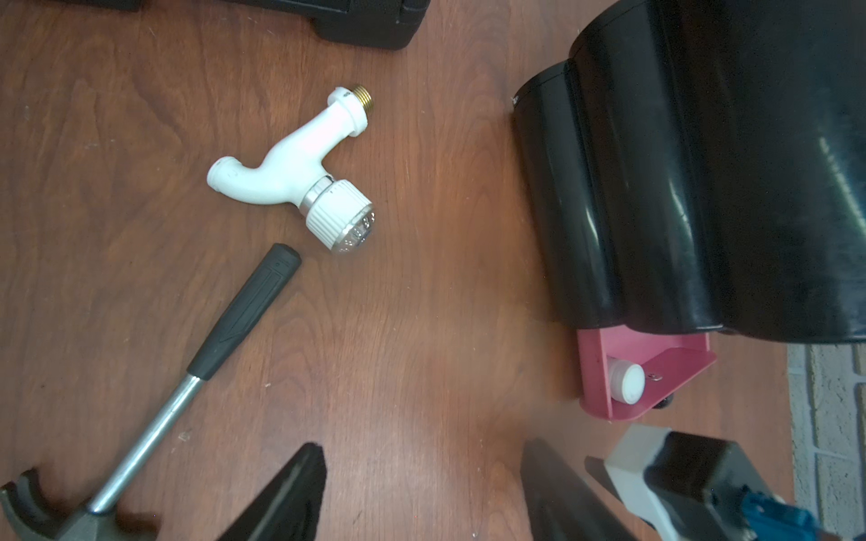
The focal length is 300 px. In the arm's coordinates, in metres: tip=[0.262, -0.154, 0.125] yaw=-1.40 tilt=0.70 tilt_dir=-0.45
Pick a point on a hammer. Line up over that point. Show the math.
Hammer: pixel (266, 280)
Going straight down, the gripper lands at: (349, 372)
Offset right in the picture ≈ -0.051 m
Offset up in the picture ≈ 0.056 m
Picture right, in the arm's axes = (cos(yaw), sin(yaw)) = (cos(-1.40), sin(-1.40)) = (0.170, -0.985)
Picture up, in the arm's axes = (-sin(yaw), cos(yaw)) = (0.985, 0.170)
Move = offset right × picture right + offset up × picture up = -0.051 × (0.170, -0.985) + 0.056 × (0.985, 0.170) = (0.046, 0.060) m
Target = tip + move = (0.262, -0.154) + (0.046, 0.060) = (0.308, -0.094) m
Length of the move = √(0.046² + 0.060²) = 0.076 m
Already lined up (within 0.02 m)? 0.076 ≥ 0.02, so no
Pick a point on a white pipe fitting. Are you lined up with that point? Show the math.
White pipe fitting: pixel (293, 179)
Going straight down, the gripper lands at: (349, 372)
Offset right in the picture ≈ -0.039 m
Offset up in the picture ≈ 0.109 m
Picture right, in the arm's axes = (cos(yaw), sin(yaw)) = (cos(-1.40), sin(-1.40)) = (0.170, -0.985)
Picture up, in the arm's axes = (-sin(yaw), cos(yaw)) = (0.985, 0.170)
Move = offset right × picture right + offset up × picture up = -0.039 × (0.170, -0.985) + 0.109 × (0.985, 0.170) = (0.101, 0.057) m
Target = tip + move = (0.262, -0.154) + (0.101, 0.057) = (0.363, -0.097) m
Length of the move = √(0.101² + 0.057²) = 0.116 m
Lined up (within 0.02 m)? 0.116 ≥ 0.02, so no
